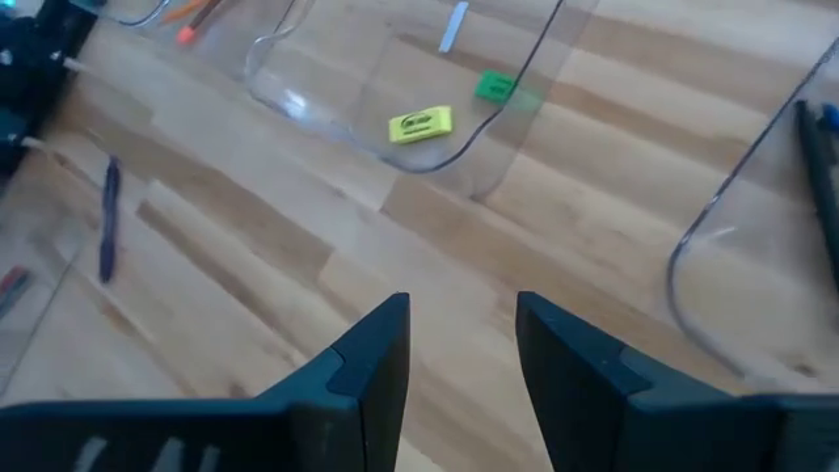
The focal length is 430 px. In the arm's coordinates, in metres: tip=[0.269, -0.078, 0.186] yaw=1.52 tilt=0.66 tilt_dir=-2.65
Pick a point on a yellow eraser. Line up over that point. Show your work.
Yellow eraser: at (421, 125)
Where the gripper would land: (551, 316)
Offset right in the image ≈ -0.091 m
Offset up in the image ≈ 0.148 m
Image right, in the arm's axes = (cos(yaw), sin(yaw)) = (cos(1.52), sin(1.52)) = (0.051, 0.999)
Image up, in the arm's axes = (-sin(yaw), cos(yaw)) = (-0.999, 0.051)
Move = offset right × image right + offset up × image up = -0.091 × (0.051, 0.999) + 0.148 × (-0.999, 0.051) = (-0.152, -0.083) m
Goal = tip + move = (0.269, -0.078) + (-0.152, -0.083) = (0.117, -0.161) m
Distance to move = √((-0.152)² + (-0.083)²) = 0.173 m
Already lined up (within 0.02 m)? 0.173 ≥ 0.02, so no
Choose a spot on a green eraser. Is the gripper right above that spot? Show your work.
Green eraser: at (493, 89)
Where the gripper would land: (551, 316)
Offset right in the image ≈ -0.034 m
Offset up in the image ≈ 0.169 m
Image right, in the arm's axes = (cos(yaw), sin(yaw)) = (cos(1.52), sin(1.52)) = (0.051, 0.999)
Image up, in the arm's axes = (-sin(yaw), cos(yaw)) = (-0.999, 0.051)
Move = offset right × image right + offset up × image up = -0.034 × (0.051, 0.999) + 0.169 × (-0.999, 0.051) = (-0.171, -0.025) m
Goal = tip + move = (0.269, -0.078) + (-0.171, -0.025) = (0.098, -0.103) m
Distance to move = √((-0.171)² + (-0.025)²) = 0.173 m
Lined up (within 0.02 m)? 0.173 ≥ 0.02, so no
